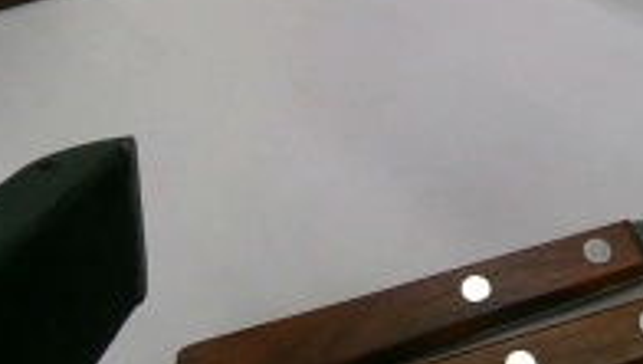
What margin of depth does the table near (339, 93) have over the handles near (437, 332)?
Approximately 0.053 m
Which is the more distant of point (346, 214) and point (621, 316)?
Point (346, 214)
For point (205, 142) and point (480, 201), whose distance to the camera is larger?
Point (205, 142)
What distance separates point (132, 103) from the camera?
Approximately 0.206 m
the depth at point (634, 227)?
Approximately 0.146 m
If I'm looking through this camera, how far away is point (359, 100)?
Approximately 0.192 m
